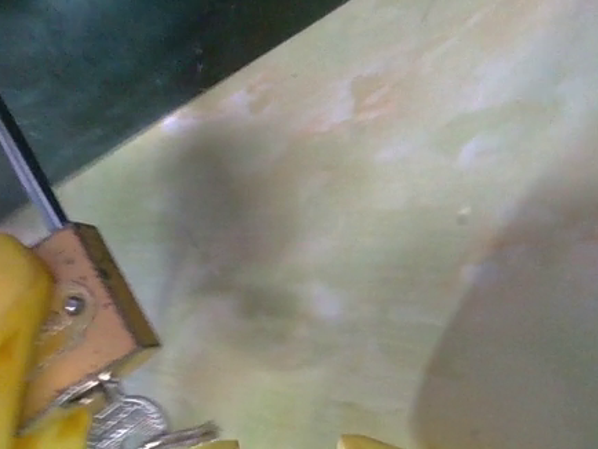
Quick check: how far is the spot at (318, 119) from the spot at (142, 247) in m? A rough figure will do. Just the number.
0.07
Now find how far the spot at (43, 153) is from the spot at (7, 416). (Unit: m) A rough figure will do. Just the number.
0.10
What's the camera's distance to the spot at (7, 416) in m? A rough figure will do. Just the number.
0.08
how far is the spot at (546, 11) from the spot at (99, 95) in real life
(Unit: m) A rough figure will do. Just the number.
0.10
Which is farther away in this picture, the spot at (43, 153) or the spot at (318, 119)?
spot at (43, 153)
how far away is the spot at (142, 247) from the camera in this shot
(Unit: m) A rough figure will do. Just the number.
0.15
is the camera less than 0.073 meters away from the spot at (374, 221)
no
